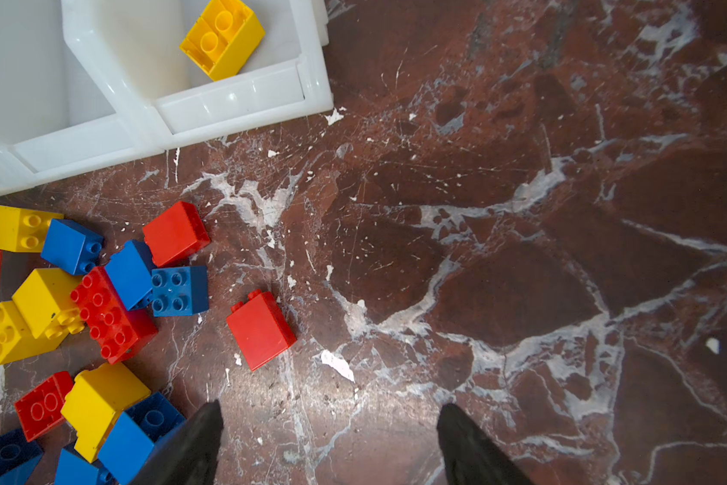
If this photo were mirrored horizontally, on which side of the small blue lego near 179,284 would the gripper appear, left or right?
left
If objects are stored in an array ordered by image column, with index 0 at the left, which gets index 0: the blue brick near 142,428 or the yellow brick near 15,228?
the yellow brick
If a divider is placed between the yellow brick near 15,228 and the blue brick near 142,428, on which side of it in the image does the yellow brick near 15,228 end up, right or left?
left
